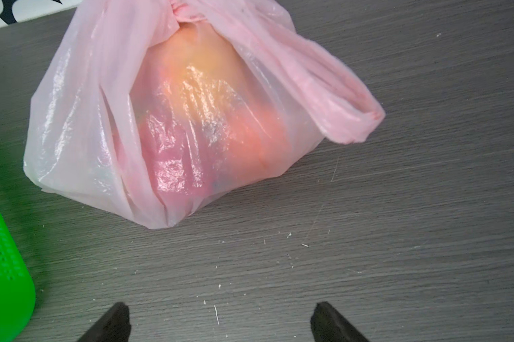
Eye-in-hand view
Can you tell me how I should move the hand, sideways, vertically and forward or back, to get to the pale-pink plastic bag seen at <82, 126>, in inches? Just the number. Count right and up and forward as positive. [-4.0, +2.0, +3.6]
